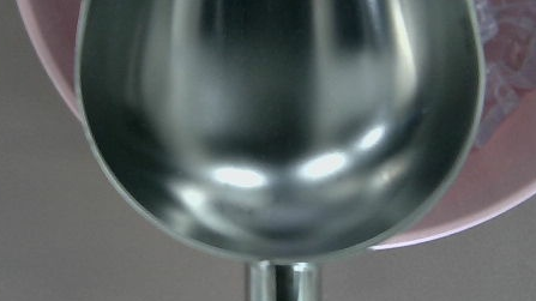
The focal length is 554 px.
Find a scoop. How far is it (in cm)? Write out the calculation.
Position in the image: (279, 98)
Opposite edges: (106, 171), (453, 171)
Size in the image = 453 - 106 = 347 px
Physical size ≈ 8.2 cm
Depth = focal length × physical size / size in the image = 554 × 8.2 / 347 = 13.1 cm
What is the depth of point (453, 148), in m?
0.13
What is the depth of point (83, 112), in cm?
13.4
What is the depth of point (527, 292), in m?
0.26
